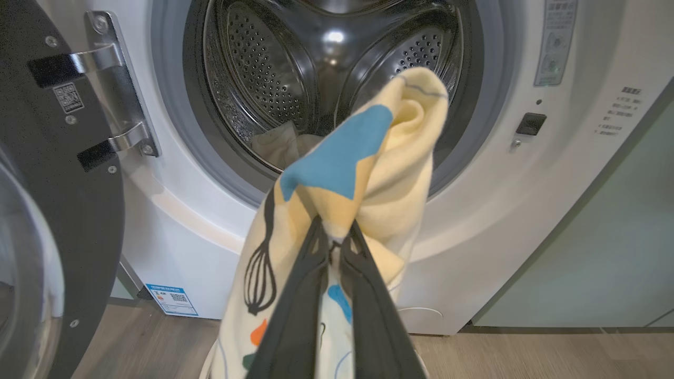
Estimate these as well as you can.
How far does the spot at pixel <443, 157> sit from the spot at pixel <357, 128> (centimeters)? About 22.9 centimeters, straight-line.
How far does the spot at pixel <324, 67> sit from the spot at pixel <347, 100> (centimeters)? About 9.2 centimeters, straight-line.
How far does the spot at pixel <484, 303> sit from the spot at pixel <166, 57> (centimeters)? About 57.1 centimeters, straight-line.
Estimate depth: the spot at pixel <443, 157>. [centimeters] Roughly 28.7 centimeters.
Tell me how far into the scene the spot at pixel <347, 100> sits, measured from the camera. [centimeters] Its depth is about 60.4 centimeters.
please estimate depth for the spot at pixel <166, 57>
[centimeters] 22.3 centimeters.
